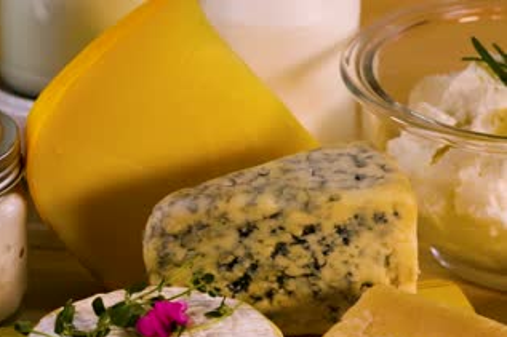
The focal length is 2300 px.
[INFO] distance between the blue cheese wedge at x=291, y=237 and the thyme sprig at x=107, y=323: 87 mm.
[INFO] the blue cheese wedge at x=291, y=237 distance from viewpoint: 879 mm.
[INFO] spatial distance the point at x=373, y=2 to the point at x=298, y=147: 283 mm.
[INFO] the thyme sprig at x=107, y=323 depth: 836 mm.
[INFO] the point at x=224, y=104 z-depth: 923 mm.
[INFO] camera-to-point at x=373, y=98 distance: 937 mm.
